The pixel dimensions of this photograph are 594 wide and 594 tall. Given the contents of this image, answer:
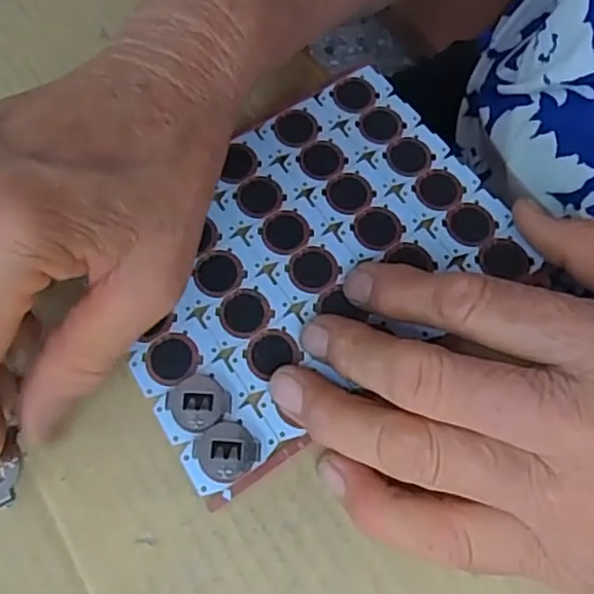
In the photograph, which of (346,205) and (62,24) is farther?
(62,24)

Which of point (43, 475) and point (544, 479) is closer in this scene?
point (544, 479)

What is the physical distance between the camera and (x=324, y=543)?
215 millimetres

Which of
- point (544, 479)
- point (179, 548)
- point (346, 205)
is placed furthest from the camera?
point (346, 205)

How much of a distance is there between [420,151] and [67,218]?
152mm

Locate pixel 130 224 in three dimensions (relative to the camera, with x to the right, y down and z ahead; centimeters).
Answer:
(-4.6, -2.0, 17.4)

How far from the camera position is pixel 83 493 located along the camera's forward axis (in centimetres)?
21.7

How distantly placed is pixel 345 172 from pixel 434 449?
0.375 feet

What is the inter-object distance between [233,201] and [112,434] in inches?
3.72

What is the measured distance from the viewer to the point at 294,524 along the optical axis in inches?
8.51

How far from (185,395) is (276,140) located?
0.106m

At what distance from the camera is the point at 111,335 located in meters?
0.192

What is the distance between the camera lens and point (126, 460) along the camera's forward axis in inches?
8.66

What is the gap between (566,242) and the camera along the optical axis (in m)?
0.229

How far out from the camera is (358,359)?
20.1cm

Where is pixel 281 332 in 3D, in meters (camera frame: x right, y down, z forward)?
(-0.006, 0.011, 0.234)

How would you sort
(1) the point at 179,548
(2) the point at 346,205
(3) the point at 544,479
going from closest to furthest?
(3) the point at 544,479 → (1) the point at 179,548 → (2) the point at 346,205

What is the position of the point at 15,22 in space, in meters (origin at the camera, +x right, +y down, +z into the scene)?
(-0.134, -0.131, 0.282)

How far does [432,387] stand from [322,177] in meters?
0.104

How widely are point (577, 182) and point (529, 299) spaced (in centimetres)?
10.3

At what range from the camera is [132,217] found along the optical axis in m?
0.173

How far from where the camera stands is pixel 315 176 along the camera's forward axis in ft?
0.833

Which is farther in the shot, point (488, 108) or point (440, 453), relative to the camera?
point (488, 108)
